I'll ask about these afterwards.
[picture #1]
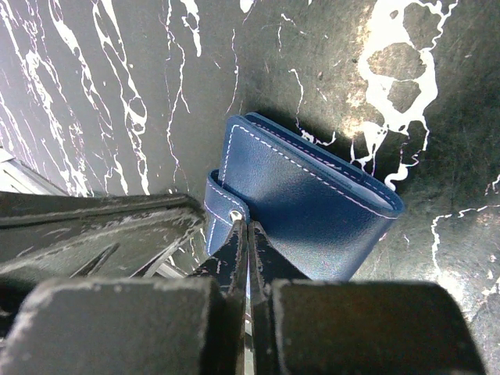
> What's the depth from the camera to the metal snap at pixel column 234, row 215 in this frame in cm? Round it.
roughly 15 centimetres
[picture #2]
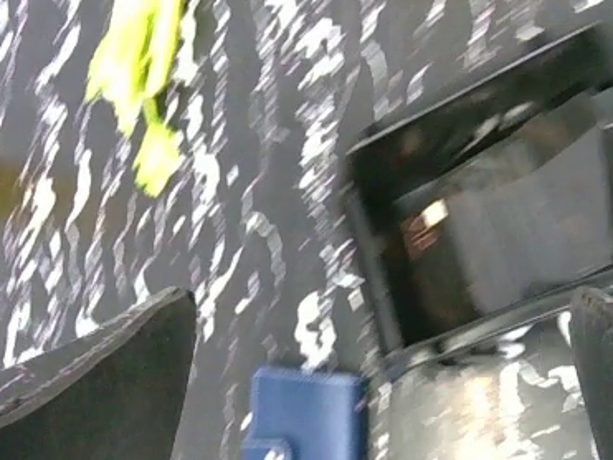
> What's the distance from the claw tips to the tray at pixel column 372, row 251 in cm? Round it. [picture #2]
roughly 21 centimetres
